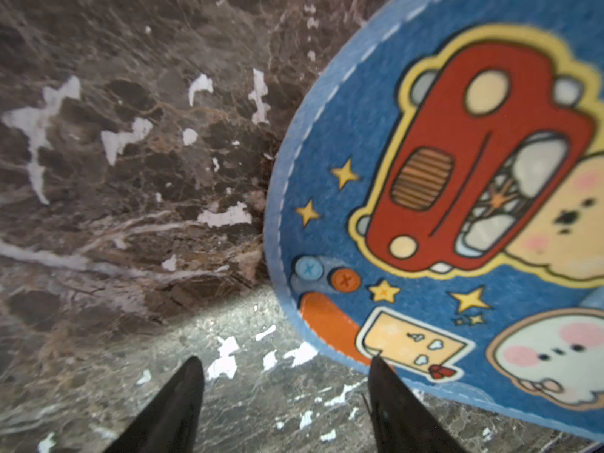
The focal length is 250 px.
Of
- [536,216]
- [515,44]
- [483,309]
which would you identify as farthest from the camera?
[483,309]

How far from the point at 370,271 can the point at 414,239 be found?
2.2 centimetres

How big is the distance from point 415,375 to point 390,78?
0.14 meters

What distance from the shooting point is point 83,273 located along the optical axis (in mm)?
96

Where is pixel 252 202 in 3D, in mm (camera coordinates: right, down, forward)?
(-24, -10, 117)

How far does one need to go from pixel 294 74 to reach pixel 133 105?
67mm

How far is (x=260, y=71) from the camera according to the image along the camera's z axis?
0.11 m

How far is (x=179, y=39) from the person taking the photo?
0.310ft

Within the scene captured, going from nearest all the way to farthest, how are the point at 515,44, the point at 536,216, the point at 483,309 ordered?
the point at 515,44
the point at 536,216
the point at 483,309

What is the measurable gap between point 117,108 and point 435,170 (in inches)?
4.59

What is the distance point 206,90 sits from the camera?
10.1 cm

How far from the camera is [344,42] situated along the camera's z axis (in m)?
0.12

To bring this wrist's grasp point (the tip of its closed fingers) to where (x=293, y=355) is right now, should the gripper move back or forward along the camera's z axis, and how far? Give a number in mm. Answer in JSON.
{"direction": "forward", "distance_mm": 45}

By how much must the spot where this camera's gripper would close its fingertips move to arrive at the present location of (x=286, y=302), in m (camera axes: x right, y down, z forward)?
(-0.001, -0.016, 0.028)

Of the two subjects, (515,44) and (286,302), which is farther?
(286,302)

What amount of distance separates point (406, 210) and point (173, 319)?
0.11 metres

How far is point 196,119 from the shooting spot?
0.333ft

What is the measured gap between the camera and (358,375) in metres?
0.16

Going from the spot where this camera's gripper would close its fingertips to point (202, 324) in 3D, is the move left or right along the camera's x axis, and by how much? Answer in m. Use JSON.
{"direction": "left", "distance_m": 0.041}

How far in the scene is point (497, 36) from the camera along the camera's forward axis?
0.225 ft

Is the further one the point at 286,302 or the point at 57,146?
the point at 286,302

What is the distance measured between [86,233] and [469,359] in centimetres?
18.0

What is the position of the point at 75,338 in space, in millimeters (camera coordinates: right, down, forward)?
(-95, 44, 99)

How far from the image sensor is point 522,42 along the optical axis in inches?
2.67

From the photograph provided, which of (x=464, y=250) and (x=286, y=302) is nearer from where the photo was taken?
(x=464, y=250)

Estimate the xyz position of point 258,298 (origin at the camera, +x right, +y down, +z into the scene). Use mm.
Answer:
(-23, 34, 126)

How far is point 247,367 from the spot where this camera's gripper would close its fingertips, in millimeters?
46
